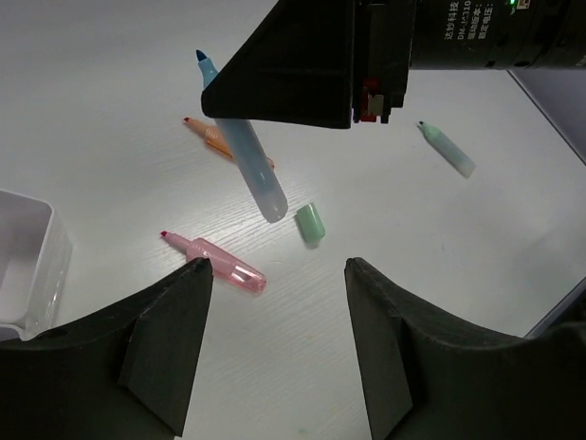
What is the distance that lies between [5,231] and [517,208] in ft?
2.01

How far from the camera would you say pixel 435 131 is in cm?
54.3

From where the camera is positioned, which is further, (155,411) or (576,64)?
(576,64)

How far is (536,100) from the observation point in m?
0.66

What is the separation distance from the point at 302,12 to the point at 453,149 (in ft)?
1.47

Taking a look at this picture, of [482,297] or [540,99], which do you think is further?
[540,99]

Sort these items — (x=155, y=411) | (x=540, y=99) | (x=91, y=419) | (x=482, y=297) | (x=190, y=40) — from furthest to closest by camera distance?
(x=540, y=99), (x=190, y=40), (x=482, y=297), (x=155, y=411), (x=91, y=419)

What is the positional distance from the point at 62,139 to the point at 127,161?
6.8 centimetres

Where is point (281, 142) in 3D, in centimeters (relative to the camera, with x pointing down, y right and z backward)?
(-9.6, -1.5, -46.3)

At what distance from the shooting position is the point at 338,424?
351 mm

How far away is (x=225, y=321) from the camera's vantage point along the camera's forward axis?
1.175 feet

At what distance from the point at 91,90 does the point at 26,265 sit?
0.683ft

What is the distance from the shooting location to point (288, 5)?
15.6 centimetres

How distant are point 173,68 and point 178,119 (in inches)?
3.00

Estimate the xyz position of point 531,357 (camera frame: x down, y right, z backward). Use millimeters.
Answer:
(14, 25, -38)

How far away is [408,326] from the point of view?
0.08 metres

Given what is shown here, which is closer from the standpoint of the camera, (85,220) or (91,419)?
(91,419)

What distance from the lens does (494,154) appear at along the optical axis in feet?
1.87

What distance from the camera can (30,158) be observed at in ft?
1.20

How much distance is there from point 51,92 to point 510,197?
2.000 feet

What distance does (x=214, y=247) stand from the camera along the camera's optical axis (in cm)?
37.2

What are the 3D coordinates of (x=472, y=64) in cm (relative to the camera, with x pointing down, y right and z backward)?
(-6.6, 7.7, -15.7)

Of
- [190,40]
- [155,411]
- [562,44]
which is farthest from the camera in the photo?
[190,40]
